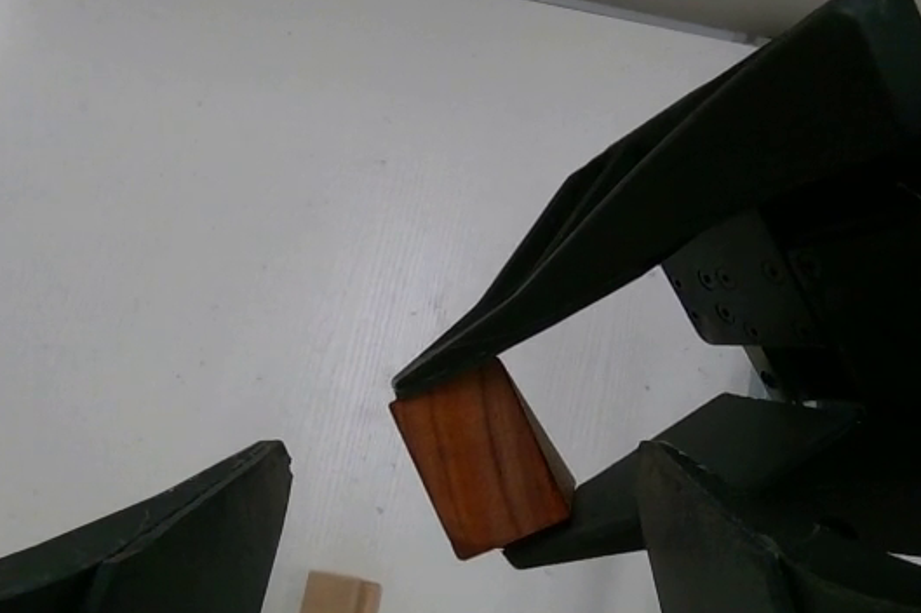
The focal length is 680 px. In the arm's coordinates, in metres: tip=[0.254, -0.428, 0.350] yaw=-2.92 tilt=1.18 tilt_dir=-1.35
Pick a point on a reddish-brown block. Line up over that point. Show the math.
Reddish-brown block: at (500, 485)
Where the gripper would land: (458, 465)
Offset right in the image ≈ 0.009 m
Offset up in the image ≈ -0.004 m
Image right, in the arm's axes = (cos(yaw), sin(yaw)) = (cos(-2.92), sin(-2.92)) = (-0.976, -0.220)
Image up, in the arm's axes = (-sin(yaw), cos(yaw)) = (0.220, -0.976)
Move = offset right * image right + offset up * image up = 0.009 * (-0.976, -0.220) + (-0.004) * (0.220, -0.976) = (-0.010, 0.002) m
Goal = tip + move = (0.254, -0.428) + (-0.010, 0.002) = (0.244, -0.426) m
Length of the move = sqrt((-0.010)^2 + 0.002^2) = 0.010 m
Lined up to begin with (within 0.02 m)? 0.010 < 0.02, so yes
